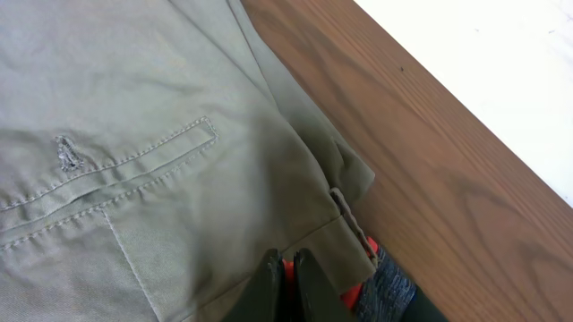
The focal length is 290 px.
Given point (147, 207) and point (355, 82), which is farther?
point (355, 82)

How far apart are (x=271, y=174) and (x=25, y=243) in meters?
0.110

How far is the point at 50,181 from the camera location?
0.441ft

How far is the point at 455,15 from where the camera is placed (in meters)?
0.289

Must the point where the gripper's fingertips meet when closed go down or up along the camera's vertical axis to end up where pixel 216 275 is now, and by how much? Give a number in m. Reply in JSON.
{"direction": "down", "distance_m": 0.022}

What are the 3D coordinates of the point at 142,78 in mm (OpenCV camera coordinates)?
(-77, -43, 150)

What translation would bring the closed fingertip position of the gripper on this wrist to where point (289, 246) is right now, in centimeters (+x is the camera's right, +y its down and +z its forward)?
(0.0, 1.1, 5.7)

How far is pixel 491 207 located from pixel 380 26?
220 mm

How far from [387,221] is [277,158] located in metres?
0.121

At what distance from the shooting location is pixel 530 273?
26.0cm

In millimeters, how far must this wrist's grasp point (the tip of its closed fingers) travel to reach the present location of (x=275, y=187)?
63

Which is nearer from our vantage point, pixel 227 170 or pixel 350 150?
pixel 227 170

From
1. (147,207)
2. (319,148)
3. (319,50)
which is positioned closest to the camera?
(147,207)

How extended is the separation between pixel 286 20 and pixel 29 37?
197 millimetres

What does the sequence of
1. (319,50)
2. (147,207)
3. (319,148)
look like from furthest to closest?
(319,50) > (319,148) > (147,207)

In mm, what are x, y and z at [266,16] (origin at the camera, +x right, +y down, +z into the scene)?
(-23, -135, 270)

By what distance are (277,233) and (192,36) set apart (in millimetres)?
112

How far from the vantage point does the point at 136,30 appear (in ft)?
0.481

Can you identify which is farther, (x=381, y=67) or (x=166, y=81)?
(x=381, y=67)

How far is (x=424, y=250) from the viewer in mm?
231

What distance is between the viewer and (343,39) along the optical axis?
29.3 cm

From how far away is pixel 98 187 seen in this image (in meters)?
0.138

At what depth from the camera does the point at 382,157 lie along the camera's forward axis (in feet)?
0.828

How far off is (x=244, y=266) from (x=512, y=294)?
9.48 inches

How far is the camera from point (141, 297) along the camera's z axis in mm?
127

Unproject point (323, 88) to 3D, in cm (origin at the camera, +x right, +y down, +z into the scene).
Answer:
(2.9, -6.5, 25.9)

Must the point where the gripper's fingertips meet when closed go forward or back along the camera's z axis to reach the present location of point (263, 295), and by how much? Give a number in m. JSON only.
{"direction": "back", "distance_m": 0.032}
